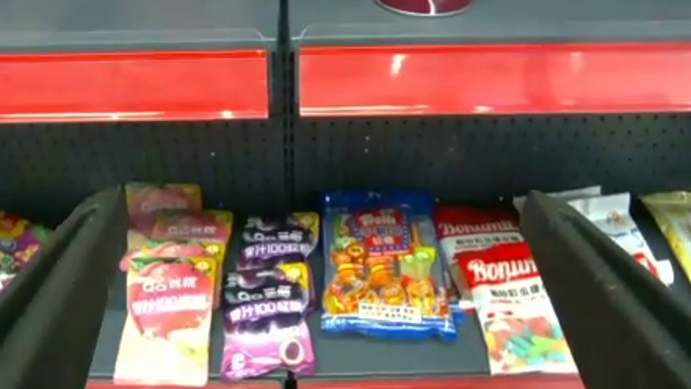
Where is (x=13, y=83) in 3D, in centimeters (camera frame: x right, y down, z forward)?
(-20.0, -6.7, 29.5)

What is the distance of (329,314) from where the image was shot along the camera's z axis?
24.02 inches

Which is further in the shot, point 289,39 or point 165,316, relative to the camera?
point 165,316

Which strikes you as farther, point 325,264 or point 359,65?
point 325,264

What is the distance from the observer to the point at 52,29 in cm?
30.6

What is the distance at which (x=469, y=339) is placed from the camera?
0.634 metres

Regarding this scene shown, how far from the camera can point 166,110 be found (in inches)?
11.96

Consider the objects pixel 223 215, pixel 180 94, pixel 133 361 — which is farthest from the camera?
pixel 223 215

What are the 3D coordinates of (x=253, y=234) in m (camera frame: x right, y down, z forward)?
(-0.131, 0.058, 0.722)

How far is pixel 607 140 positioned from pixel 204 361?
2.061 ft

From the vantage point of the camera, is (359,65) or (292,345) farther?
(292,345)

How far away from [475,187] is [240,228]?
0.360 metres

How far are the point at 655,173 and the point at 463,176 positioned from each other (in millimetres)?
296

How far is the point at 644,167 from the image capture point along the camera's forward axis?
0.817m

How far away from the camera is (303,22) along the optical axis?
0.325m

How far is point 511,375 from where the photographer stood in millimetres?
602

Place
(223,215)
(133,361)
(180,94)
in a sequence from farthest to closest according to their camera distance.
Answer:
(223,215) → (133,361) → (180,94)

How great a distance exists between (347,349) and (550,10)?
41.9cm

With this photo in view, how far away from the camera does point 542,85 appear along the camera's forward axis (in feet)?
1.061

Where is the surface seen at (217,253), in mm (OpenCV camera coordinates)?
(-172, 80, 676)

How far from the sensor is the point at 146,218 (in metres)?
0.738

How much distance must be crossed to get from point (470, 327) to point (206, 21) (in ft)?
1.611

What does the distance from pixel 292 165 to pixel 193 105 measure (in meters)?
0.437
